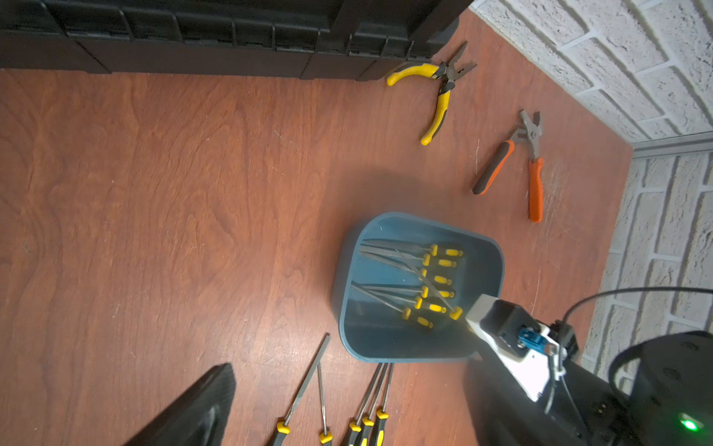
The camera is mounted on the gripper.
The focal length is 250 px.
Judging by depth only, is point (520, 265) nearer to the viewer than point (398, 383)?
[A] No [B] Yes
Answer:
A
Tell me the depth offset from point (238, 431) to point (476, 252).
[A] 1.6 in [B] 6.3 in [C] 0.8 in [D] 3.2 in
Answer:
D
What's the camera's distance to point (572, 90)?
[A] 11.6 in [B] 6.7 in [C] 20.2 in [D] 3.8 in
Answer:
C
Which lies at a shorter distance from the camera: point (173, 140) or point (231, 331)?
[A] point (173, 140) [B] point (231, 331)
Answer:
A
